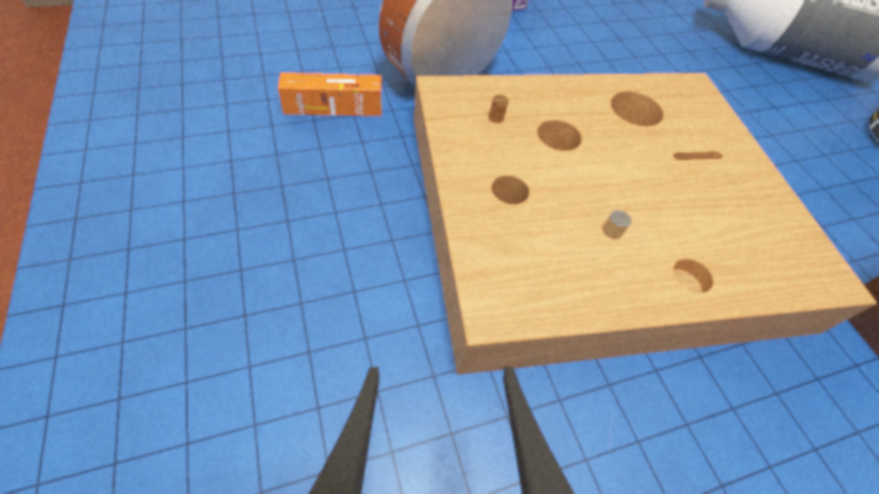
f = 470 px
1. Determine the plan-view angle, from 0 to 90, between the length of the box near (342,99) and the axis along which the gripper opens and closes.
Roughly 5 deg.
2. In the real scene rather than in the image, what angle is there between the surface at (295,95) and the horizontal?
Roughly 88 deg.
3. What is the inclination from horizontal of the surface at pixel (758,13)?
Roughly 88 deg.
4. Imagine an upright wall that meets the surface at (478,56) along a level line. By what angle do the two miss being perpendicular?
Roughly 90 deg.
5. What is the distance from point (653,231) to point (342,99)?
Roughly 19.5 centimeters.
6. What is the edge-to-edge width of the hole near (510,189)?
Roughly 1.9 centimeters.
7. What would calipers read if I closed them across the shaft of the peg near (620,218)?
Roughly 1.0 centimeters.
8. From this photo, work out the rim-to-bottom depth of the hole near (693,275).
Roughly 1.0 centimeters.
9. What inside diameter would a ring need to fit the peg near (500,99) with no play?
Roughly 0.9 centimeters.
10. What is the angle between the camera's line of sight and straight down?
Roughly 35 deg.
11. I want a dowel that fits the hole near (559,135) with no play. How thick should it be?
Roughly 2.5 centimeters.
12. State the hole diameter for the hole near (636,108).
Roughly 3.2 centimeters.
